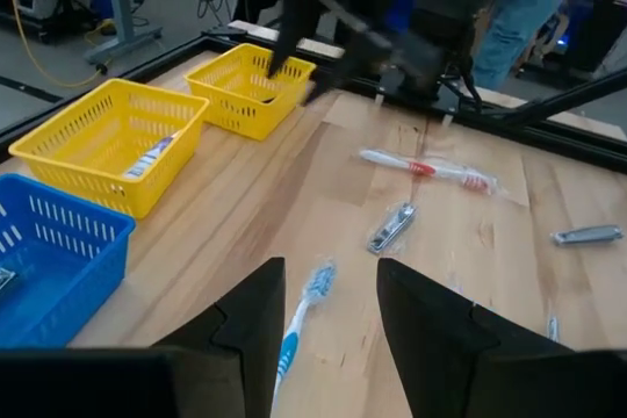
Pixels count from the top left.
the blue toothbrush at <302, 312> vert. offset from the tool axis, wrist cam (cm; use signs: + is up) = -11
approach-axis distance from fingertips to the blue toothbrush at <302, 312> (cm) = 15
